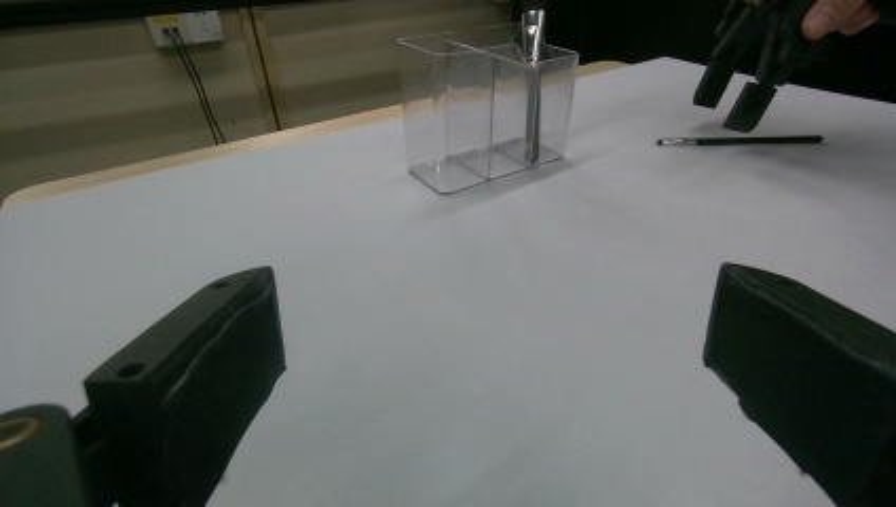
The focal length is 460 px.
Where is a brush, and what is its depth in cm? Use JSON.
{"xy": [742, 138], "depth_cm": 41.2}
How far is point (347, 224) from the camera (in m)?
0.313
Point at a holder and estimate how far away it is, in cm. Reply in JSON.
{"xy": [465, 117], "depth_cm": 31.5}
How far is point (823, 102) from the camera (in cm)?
49.8
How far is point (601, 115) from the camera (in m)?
0.477
